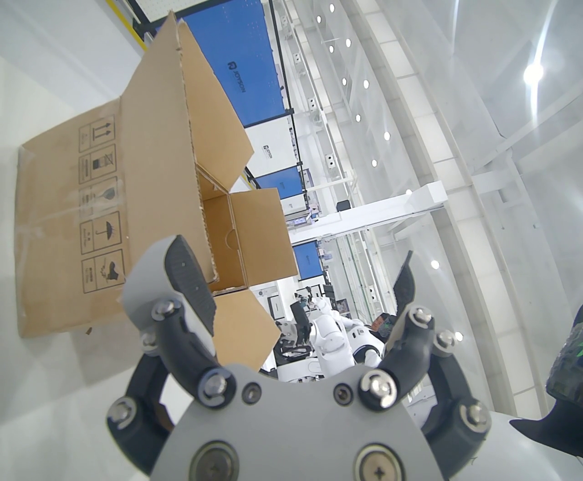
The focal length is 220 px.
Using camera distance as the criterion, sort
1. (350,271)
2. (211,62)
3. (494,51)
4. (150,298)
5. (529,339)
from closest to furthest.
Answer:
(150,298), (211,62), (494,51), (529,339), (350,271)

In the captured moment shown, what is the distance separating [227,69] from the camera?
217.7cm

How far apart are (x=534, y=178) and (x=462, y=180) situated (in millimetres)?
1282

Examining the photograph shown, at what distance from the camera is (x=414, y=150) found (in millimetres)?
5104

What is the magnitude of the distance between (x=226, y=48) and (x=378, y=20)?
5.275m

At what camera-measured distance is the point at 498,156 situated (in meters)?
3.685

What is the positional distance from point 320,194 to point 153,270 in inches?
279.99

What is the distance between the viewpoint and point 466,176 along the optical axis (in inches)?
170.99

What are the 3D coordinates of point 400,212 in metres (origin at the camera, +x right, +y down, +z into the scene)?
(2.580, -0.719, 5.428)

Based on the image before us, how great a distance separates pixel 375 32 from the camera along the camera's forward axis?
16.001 feet

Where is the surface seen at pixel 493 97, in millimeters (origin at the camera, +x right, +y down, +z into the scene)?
(3363, -2465, 3411)

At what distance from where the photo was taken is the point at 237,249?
0.482 meters

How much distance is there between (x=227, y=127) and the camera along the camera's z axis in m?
0.392

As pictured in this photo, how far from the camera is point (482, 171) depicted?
13.646 feet

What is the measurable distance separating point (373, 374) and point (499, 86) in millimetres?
5293

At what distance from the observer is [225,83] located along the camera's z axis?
2.310 m

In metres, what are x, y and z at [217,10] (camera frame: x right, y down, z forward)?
(-0.677, -1.920, 1.676)

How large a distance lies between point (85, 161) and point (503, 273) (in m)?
5.809

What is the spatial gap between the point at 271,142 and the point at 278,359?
297.9 centimetres

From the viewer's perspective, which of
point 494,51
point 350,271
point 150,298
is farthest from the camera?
point 350,271

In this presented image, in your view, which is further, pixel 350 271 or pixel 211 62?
pixel 350 271

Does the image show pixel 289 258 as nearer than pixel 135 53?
Yes

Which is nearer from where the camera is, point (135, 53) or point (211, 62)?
point (135, 53)
